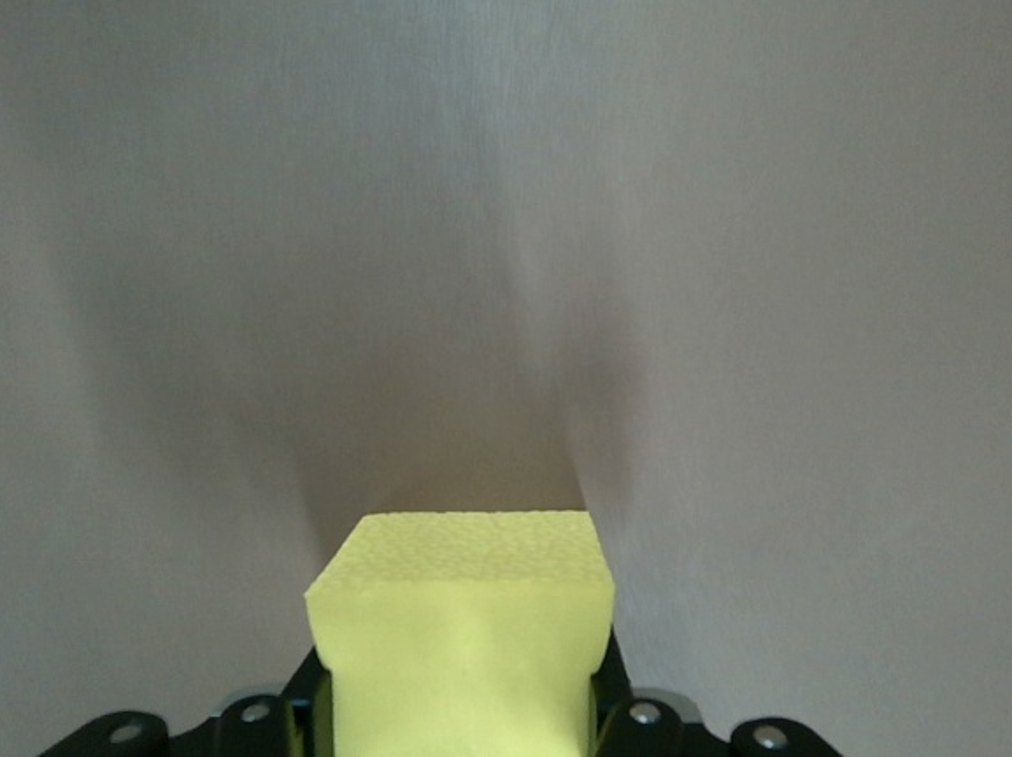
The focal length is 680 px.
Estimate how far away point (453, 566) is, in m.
0.134
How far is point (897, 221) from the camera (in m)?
0.176
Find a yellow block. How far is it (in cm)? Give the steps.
Position in the image: (462, 624)
Edge pixels: (332, 672), (590, 672)
Size in pixels = 590 - 332 = 258 px
Physical size ~ 4.9 cm
Distance = focal length * physical size / size in pixels = 680 * 4.9 / 258 = 12.9 cm
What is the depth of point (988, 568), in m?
0.192
